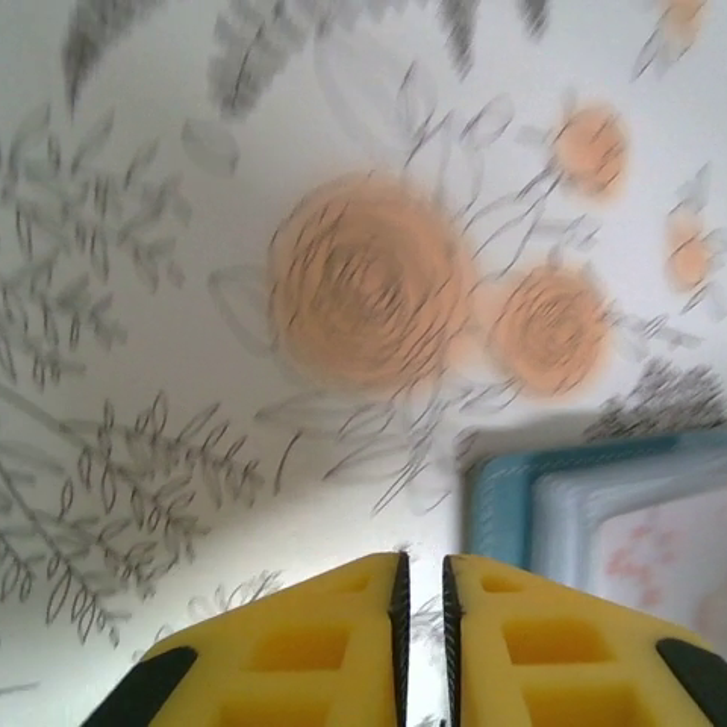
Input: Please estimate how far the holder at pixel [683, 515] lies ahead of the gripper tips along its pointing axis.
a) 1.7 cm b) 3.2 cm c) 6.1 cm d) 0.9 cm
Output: b)
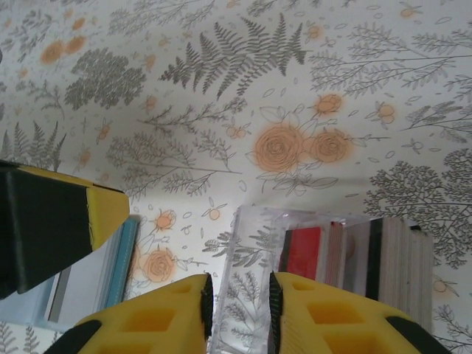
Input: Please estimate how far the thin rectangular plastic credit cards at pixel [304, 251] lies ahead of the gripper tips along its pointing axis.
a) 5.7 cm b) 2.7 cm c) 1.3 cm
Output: a)
